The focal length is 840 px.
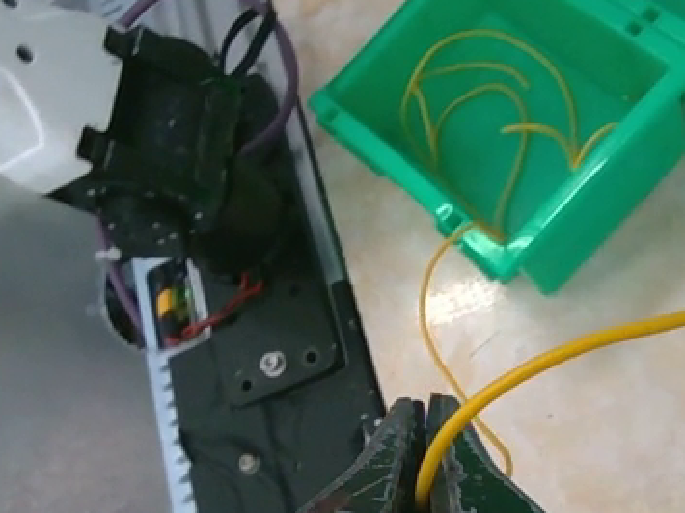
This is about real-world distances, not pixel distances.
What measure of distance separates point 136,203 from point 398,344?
149 millimetres

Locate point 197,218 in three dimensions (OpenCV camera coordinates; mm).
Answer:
(-63, -16, 386)

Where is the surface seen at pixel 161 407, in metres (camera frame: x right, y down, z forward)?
(-0.100, 0.086, 0.483)

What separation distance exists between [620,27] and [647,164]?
0.06 metres

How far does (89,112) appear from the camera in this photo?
1.153ft

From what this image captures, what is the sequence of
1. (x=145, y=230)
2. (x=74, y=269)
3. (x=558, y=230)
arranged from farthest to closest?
(x=74, y=269), (x=145, y=230), (x=558, y=230)

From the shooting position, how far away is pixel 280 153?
0.50 m

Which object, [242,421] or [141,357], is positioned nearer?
[242,421]

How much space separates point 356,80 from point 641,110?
0.17 metres

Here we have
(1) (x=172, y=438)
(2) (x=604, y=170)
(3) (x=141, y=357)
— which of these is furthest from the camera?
(3) (x=141, y=357)

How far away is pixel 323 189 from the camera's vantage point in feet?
1.63

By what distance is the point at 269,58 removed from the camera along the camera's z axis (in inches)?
21.22

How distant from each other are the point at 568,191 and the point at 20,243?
390 mm

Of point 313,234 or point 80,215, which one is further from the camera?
point 80,215

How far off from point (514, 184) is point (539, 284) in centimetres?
6.8

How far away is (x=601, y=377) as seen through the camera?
380 mm

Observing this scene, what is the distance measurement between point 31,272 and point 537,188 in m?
0.33

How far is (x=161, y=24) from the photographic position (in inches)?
23.07

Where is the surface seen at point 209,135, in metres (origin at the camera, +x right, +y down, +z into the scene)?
(-0.057, -0.053, 0.385)

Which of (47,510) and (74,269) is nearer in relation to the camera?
(47,510)

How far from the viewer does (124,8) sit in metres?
0.61

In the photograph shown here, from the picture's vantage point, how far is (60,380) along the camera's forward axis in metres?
0.52

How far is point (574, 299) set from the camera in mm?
399
